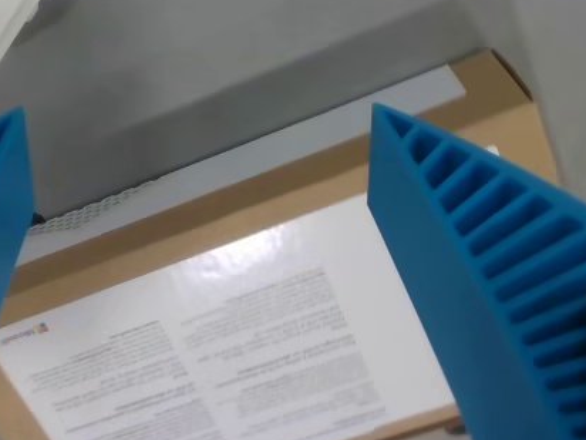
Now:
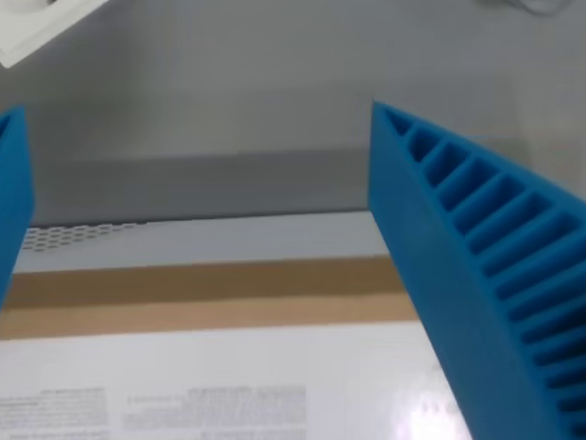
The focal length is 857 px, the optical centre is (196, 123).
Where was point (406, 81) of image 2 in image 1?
out of view
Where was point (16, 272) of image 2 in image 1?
[60, 249]
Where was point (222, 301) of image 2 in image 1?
[223, 218]
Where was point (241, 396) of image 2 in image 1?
[272, 293]
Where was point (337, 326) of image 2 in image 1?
[327, 209]
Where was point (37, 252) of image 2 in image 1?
[75, 228]
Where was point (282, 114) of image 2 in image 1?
[235, 48]
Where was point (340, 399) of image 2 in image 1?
[356, 270]
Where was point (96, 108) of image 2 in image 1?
[81, 96]
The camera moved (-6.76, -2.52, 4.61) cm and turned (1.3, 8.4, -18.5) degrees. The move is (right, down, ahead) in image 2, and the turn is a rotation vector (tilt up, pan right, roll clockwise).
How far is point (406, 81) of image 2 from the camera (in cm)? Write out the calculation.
Match in image 1: out of view, so can't triangulate
Depth by eye ≈ 35.6 cm
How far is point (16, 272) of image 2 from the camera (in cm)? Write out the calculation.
Match in image 1: (60, 249)
Lens distortion: small
With the camera's turn undone = (60, 249) rotated by (-1.3, -8.4, 18.5) degrees = (-109, 201)
Shift in x = -109 − 16 = -125 px
Pixels from centre = -109 − 196 = -305 px
Depth = (focal length × move right − pixels from centre × move ahead) ÷ shift = (857 × (-6.76) − (-305) × 4.61) ÷ (-125) = (-5793.32 − (-1406.05)) ÷ (-125) = -4387.27 ÷ (-125) = 35.1 cm
